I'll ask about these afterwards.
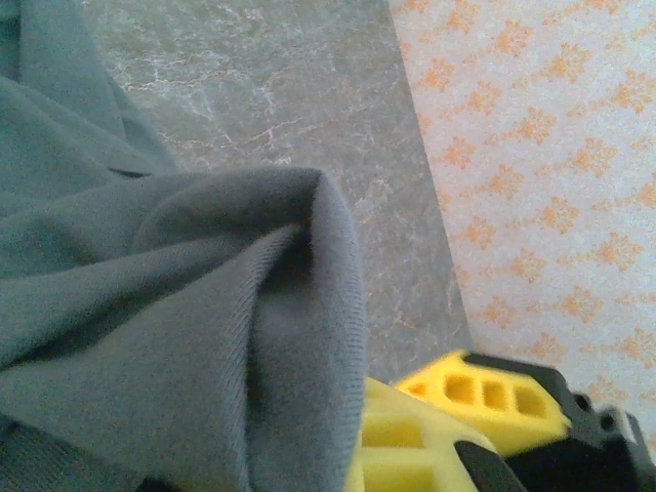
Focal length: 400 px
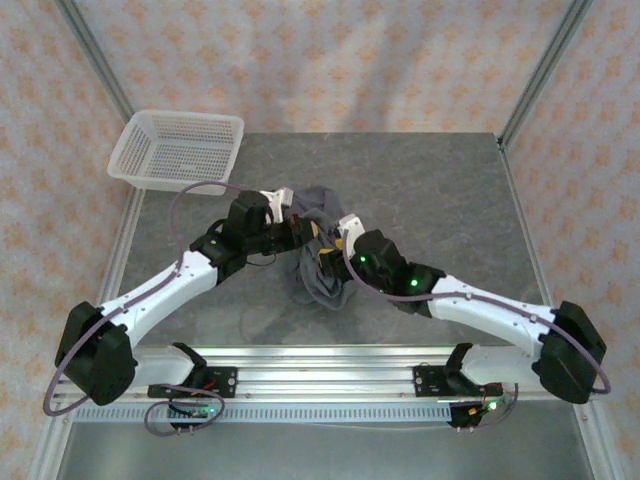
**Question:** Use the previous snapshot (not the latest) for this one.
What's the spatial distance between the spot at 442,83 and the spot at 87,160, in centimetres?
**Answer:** The Euclidean distance from the spot at 442,83 to the spot at 87,160 measures 63.4cm.

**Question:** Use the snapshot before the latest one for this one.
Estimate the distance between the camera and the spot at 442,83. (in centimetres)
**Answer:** Measured from the camera, the spot at 442,83 is 69.7cm away.

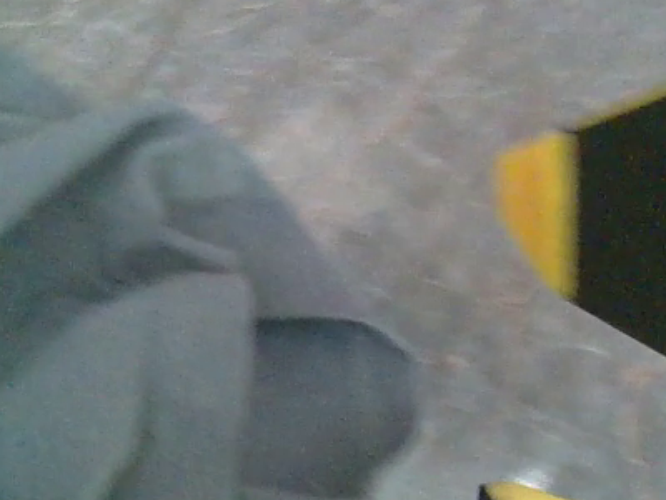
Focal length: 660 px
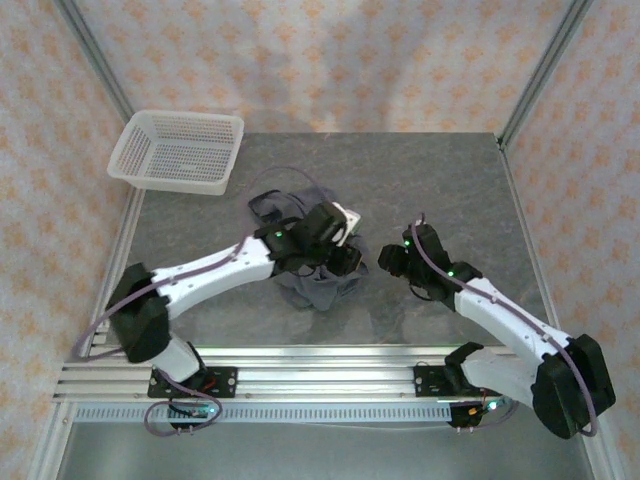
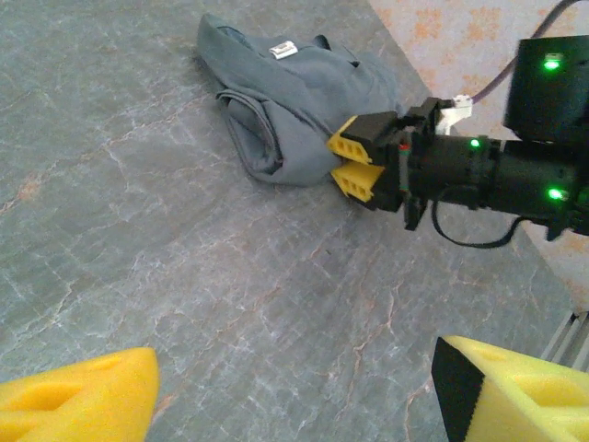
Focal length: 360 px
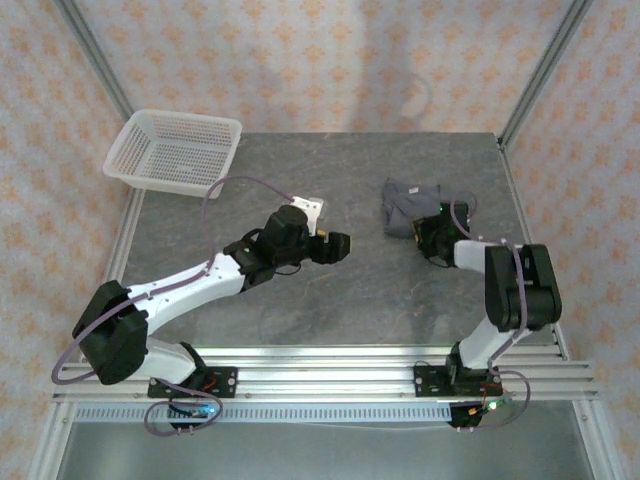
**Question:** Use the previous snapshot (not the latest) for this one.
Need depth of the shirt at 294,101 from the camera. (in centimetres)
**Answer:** The shirt at 294,101 has a depth from the camera of 33.8cm.

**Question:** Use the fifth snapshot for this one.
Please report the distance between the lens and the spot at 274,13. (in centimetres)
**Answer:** Looking through the camera, the spot at 274,13 is about 46.6cm away.

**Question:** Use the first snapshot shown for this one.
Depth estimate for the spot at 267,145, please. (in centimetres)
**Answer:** The distance from the camera to the spot at 267,145 is 38.4cm.

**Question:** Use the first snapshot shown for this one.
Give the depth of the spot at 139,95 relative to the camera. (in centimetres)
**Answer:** Measured from the camera, the spot at 139,95 is 29.2cm away.

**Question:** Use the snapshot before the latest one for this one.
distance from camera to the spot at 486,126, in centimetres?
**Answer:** The estimated depth of the spot at 486,126 from the camera is 58.7cm.

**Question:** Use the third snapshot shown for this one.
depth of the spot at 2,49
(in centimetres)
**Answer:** The distance between the camera and the spot at 2,49 comes out to 25.2cm.

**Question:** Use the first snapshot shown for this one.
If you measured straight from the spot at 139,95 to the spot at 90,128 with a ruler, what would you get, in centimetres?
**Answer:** Going straight from the spot at 139,95 to the spot at 90,128 covers 7.0cm.

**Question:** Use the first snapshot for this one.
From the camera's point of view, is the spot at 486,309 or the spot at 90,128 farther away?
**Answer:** Seen from the camera, of the spot at 90,128 and the spot at 486,309 the further one is the spot at 486,309.

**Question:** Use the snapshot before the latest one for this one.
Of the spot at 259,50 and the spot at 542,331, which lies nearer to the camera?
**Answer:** The spot at 259,50 and the spot at 542,331 differ in depth, and the closer of them is the spot at 259,50.

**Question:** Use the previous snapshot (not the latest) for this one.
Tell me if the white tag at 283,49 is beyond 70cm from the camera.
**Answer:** no

